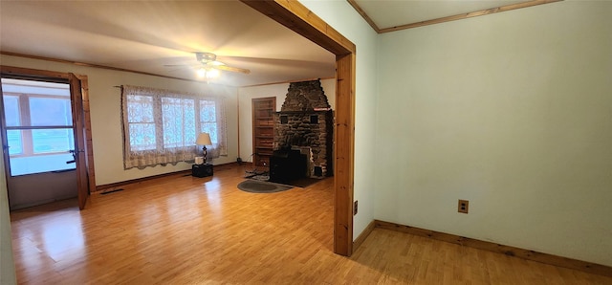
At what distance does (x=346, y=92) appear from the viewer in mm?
2250

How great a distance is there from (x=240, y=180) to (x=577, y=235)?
15.7 feet

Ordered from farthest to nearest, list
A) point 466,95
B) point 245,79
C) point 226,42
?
point 245,79, point 226,42, point 466,95

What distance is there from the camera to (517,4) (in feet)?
7.22

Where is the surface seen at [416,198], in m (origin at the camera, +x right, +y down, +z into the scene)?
(1.16, 0.59, 2.74)

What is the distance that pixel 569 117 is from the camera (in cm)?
212

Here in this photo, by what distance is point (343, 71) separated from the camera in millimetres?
2252

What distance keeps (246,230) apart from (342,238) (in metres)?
1.17

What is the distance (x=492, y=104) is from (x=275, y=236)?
8.09 ft

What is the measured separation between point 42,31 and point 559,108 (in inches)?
197

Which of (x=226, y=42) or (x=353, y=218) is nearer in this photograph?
(x=353, y=218)

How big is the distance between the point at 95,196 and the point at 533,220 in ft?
19.0

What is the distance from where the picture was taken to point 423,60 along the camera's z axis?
2.60 meters

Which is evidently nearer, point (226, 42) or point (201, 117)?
point (226, 42)

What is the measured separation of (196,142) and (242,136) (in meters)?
1.59

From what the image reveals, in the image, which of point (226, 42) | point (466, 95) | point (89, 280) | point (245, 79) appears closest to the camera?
point (89, 280)

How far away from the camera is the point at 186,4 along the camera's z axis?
7.06 ft

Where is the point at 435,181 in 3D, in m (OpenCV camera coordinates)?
(1.31, 0.39, 2.63)

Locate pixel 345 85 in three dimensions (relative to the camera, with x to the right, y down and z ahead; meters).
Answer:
(0.34, -0.49, 2.25)

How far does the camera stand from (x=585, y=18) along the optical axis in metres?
2.05

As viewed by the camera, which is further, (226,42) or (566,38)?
(226,42)

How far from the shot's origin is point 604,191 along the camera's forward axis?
206cm

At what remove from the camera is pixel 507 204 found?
237cm
